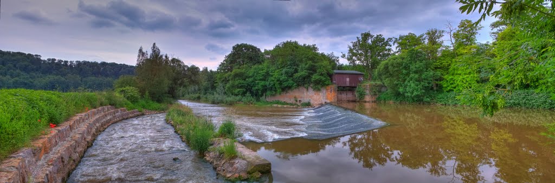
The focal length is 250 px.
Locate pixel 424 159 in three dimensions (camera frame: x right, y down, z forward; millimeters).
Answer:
(3600, 1670, 6180)

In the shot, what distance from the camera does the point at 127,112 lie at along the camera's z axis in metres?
14.4

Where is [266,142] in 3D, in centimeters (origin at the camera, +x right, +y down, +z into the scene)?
(-35, 170, 836)

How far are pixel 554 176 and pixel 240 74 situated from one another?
95.1 ft

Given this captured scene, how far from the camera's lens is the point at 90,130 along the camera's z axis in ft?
26.7

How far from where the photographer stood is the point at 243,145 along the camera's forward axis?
7258 mm

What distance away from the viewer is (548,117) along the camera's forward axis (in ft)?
41.1

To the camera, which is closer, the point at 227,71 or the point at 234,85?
the point at 234,85

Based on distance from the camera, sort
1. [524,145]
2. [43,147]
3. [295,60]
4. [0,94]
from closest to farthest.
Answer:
1. [43,147]
2. [0,94]
3. [524,145]
4. [295,60]

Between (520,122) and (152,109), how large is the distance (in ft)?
68.7

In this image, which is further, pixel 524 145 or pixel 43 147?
pixel 524 145

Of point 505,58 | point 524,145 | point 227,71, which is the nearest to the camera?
point 505,58

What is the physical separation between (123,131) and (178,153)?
14.7ft

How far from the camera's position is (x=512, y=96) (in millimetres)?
17797

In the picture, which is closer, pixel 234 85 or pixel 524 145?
pixel 524 145

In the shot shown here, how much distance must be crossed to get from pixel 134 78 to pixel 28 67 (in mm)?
7478

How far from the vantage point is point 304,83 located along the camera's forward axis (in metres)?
26.5

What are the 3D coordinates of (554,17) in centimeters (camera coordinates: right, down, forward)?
(200, -54, 182)

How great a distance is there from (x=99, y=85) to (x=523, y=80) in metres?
29.2

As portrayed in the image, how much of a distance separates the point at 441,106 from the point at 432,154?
16.0 m

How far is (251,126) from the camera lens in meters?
11.6

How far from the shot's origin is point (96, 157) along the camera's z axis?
6305 millimetres

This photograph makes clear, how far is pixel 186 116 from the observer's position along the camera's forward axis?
12.5 m
